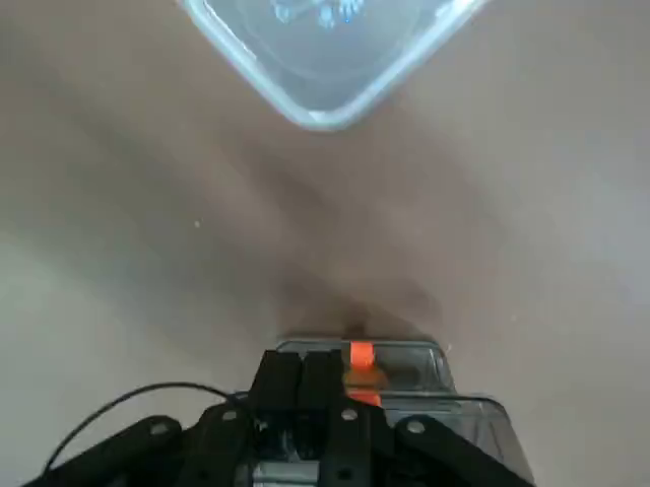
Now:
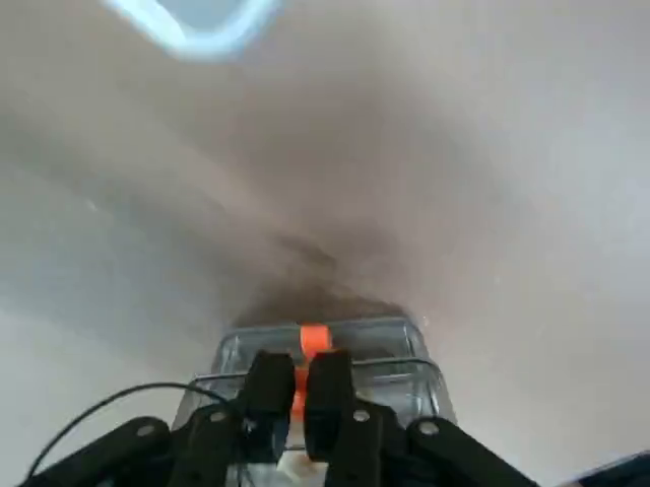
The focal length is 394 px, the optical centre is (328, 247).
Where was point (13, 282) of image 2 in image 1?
[115, 281]
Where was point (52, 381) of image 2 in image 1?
[120, 367]
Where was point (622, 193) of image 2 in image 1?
[617, 262]
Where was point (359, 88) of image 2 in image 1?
[423, 165]
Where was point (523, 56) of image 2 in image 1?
[550, 155]
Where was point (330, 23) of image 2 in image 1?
[410, 118]
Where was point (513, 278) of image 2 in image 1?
[524, 320]
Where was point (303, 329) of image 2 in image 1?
[352, 345]
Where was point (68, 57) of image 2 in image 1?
[210, 120]
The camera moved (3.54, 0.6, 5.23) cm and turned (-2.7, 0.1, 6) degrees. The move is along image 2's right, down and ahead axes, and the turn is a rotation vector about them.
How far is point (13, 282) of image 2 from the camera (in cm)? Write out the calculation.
In image 1: (115, 281)
Lens distortion: small
With the camera's turn undone = (115, 281) rotated by (2.7, -0.1, -6) degrees = (119, 284)
Shift in x = 119 - 13 = 106 px
Pixels from centre = 119 - 328 = -209 px
Depth = (focal length × move right - pixels from centre × move ahead) / shift = (394 × 3.54 - (-209) × 5.23) / 106 = (1394.76 - (-1093.07)) / 106 = 2487.83 / 106 = 23.5 cm
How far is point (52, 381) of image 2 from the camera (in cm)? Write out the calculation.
In image 1: (120, 367)
Lens distortion: small
With the camera's turn undone = (120, 367) rotated by (2.7, -0.1, -6) degrees = (135, 368)
Shift in x = 135 - 52 = 83 px
Pixels from centre = 135 - 328 = -193 px
Depth = (focal length × move right - pixels from centre × move ahead) / shift = (394 × 3.54 - (-193) × 5.23) / 83 = (1394.76 - (-1009.39)) / 83 = 2404.15 / 83 = 29.0 cm
